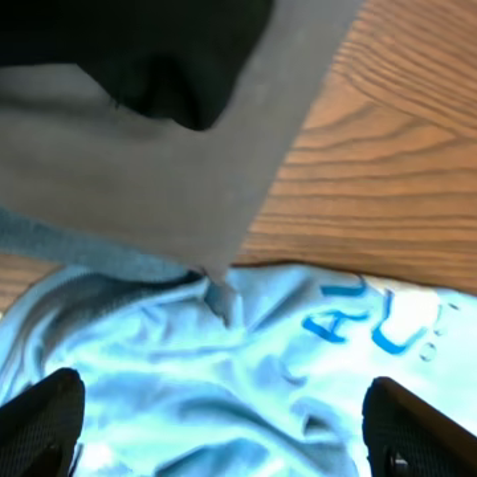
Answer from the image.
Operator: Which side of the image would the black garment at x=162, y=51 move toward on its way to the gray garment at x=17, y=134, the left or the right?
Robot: left
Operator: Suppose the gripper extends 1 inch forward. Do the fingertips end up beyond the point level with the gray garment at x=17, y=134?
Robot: no
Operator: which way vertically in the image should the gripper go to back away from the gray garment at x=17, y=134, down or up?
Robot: down
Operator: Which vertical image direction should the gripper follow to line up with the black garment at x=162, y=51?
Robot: up
